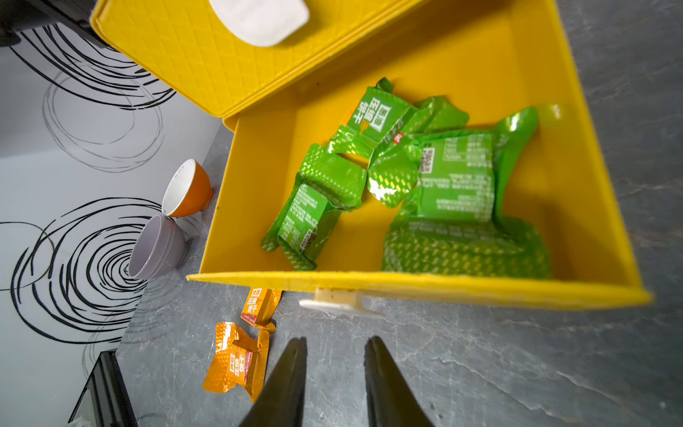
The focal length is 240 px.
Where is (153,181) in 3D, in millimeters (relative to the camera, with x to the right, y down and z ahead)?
(-447, -72, 590)

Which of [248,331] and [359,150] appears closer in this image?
[359,150]

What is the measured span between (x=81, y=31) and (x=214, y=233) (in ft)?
0.531

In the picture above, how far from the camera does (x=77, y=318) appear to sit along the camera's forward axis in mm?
514

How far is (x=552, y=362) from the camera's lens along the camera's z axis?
142 millimetres

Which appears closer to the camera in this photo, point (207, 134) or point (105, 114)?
point (105, 114)

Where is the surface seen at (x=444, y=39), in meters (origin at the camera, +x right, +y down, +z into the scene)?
(0.073, -0.107, 0.157)

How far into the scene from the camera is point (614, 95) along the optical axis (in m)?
0.169

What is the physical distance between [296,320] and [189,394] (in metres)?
0.207

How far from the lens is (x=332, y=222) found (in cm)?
16.5

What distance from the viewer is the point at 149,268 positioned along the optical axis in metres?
0.414

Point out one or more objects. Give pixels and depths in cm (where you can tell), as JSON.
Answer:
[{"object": "open drawer", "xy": [461, 292]}, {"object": "white tab handle", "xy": [341, 301], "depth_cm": 9.8}]

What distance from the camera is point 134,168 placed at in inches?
22.07

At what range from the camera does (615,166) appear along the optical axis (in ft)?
0.512

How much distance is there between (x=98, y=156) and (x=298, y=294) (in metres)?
0.565

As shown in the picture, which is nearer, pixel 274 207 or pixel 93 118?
pixel 274 207

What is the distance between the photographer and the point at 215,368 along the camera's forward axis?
28.3 centimetres

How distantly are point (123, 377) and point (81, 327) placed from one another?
180 millimetres
